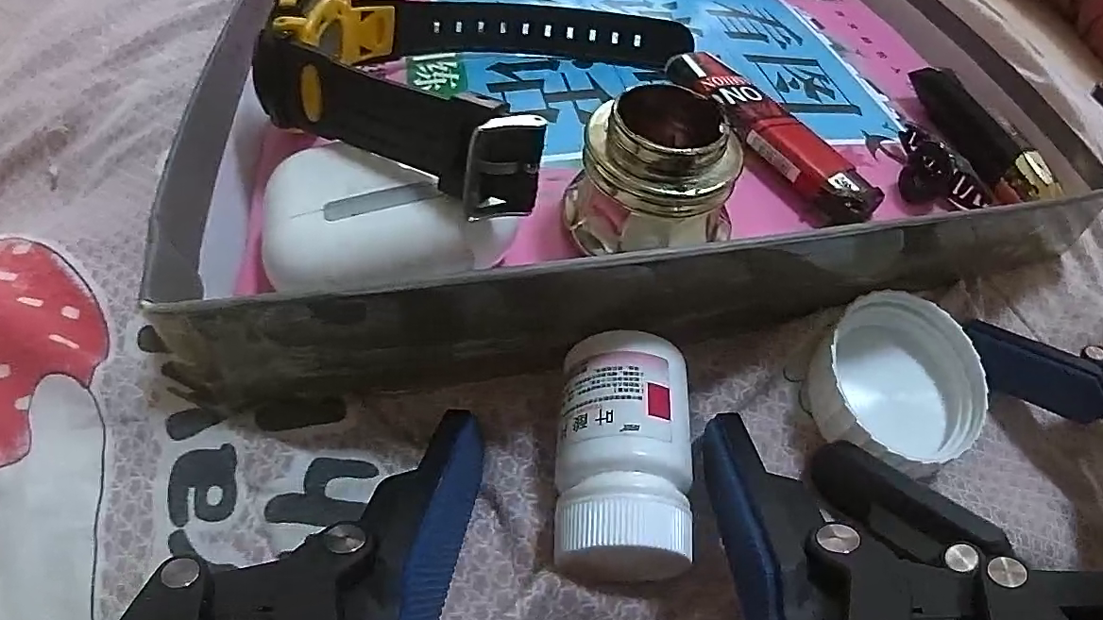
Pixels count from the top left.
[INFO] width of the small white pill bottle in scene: 2.5 cm.
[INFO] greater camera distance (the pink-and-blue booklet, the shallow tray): The pink-and-blue booklet.
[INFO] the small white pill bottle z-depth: 9.8 cm.
